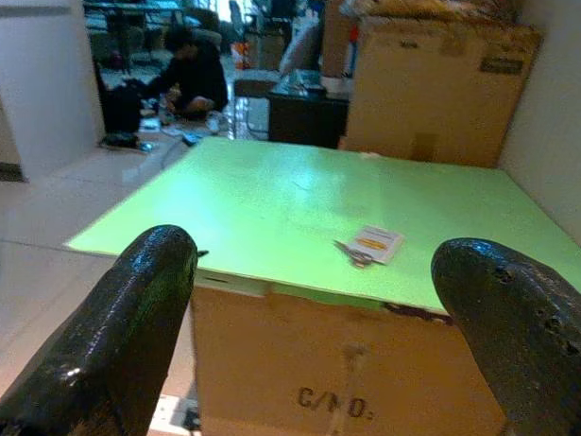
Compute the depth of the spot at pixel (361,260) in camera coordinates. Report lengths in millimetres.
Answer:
The spot at pixel (361,260) sits about 444 mm away.
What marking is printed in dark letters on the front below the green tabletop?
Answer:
It is marked "C/NO." in dark stencil-style letters.
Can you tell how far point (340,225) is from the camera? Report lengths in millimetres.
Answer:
Approximately 520 mm.
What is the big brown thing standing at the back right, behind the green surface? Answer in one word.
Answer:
Box
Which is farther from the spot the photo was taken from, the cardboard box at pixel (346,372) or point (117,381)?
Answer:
The cardboard box at pixel (346,372).
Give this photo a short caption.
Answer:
Robot gripper facing a green work surface
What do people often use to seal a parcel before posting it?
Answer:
Packing tape
